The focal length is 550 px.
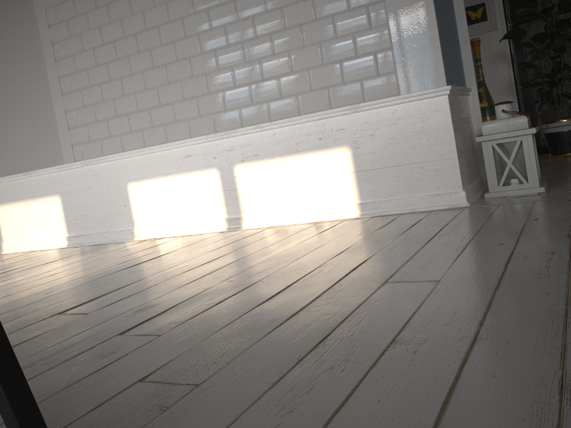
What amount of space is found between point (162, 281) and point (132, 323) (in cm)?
55

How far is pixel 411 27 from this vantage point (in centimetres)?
265

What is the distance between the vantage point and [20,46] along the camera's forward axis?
4.01 metres

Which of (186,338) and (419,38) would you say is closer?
(186,338)

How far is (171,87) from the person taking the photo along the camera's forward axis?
3398 millimetres

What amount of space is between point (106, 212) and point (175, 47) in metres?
1.28

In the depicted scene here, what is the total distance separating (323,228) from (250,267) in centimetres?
73

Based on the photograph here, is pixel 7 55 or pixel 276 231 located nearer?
pixel 276 231

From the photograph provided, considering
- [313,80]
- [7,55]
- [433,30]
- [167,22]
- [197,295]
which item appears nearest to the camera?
[197,295]

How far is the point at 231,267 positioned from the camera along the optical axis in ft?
7.24

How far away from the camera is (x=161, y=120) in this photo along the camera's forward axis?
3482mm

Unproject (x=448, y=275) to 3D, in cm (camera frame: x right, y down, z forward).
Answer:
(45, 17, 153)

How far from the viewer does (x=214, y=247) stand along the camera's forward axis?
9.27ft

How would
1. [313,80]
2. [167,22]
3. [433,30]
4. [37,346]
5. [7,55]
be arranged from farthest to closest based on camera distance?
[7,55], [167,22], [313,80], [433,30], [37,346]

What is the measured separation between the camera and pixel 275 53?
3025mm

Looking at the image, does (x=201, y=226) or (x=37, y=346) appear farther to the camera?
(x=201, y=226)

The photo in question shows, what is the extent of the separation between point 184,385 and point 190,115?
2.48 meters

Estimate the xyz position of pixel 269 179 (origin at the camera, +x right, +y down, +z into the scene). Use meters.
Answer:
(-0.09, -0.20, 3.21)

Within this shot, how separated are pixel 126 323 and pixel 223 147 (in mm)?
1840

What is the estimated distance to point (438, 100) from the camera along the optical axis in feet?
8.80

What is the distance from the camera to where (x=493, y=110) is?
188 inches

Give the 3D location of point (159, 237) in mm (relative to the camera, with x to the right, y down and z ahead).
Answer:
(-825, 153, 3649)

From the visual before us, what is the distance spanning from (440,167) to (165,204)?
5.88 ft
